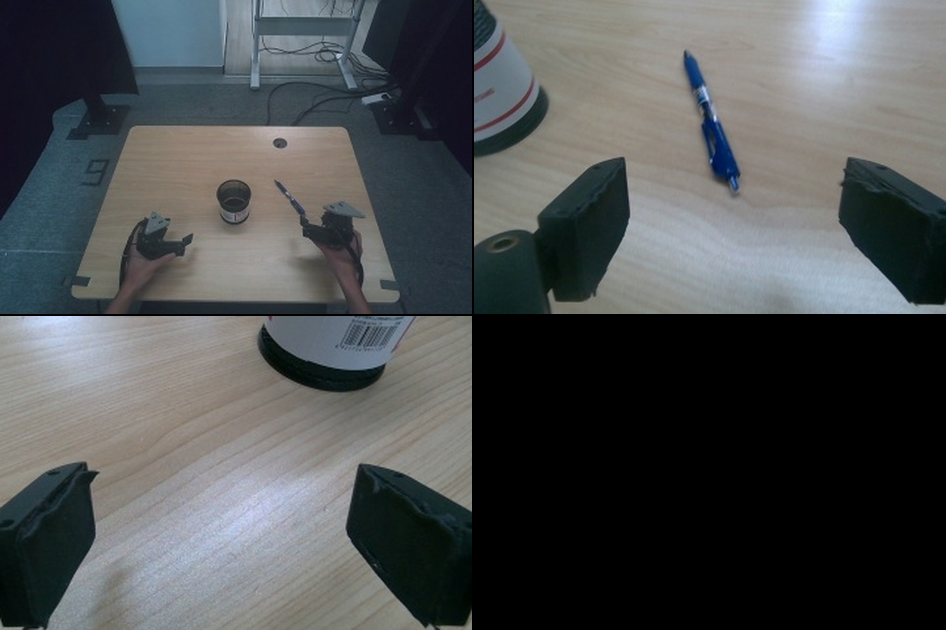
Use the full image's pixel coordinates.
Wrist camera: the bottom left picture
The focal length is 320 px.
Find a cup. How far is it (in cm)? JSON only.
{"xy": [331, 345], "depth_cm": 17.0}
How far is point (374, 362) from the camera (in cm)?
17.9
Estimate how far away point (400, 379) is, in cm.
20.2
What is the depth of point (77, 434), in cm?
15.9
